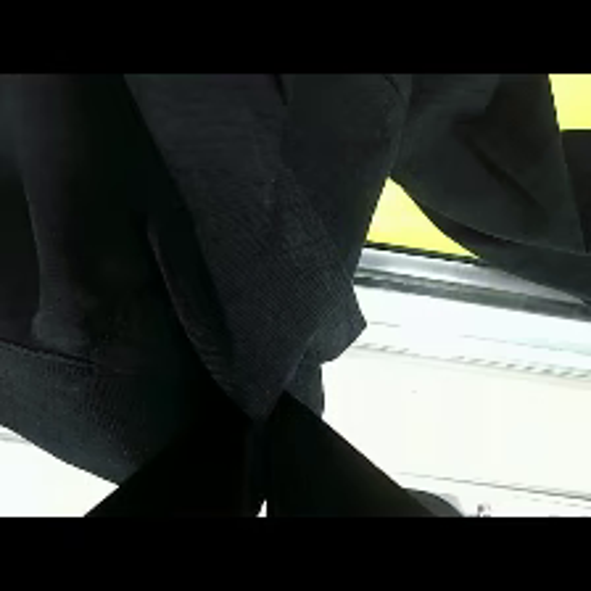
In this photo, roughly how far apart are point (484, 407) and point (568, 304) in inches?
3.25

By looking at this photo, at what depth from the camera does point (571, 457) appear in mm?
401

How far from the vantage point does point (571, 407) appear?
15.05 inches

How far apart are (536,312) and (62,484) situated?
337 millimetres

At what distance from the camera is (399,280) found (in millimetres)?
347

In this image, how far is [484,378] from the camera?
1.234 ft

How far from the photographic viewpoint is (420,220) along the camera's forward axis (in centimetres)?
32.7

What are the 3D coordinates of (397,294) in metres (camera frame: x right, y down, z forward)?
(0.081, -0.020, 0.349)

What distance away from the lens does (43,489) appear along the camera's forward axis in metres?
0.442

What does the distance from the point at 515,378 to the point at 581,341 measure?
4.2 centimetres

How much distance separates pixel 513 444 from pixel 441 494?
62 millimetres

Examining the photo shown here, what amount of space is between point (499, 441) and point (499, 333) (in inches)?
3.31

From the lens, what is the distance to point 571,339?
35.7 cm

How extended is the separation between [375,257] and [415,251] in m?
0.023

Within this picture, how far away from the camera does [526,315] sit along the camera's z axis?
0.351 metres

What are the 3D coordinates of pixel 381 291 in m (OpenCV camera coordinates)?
(0.072, -0.021, 0.349)

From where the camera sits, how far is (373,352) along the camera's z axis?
37.2cm

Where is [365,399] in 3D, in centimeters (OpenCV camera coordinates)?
(7.0, 4.6, 39.0)
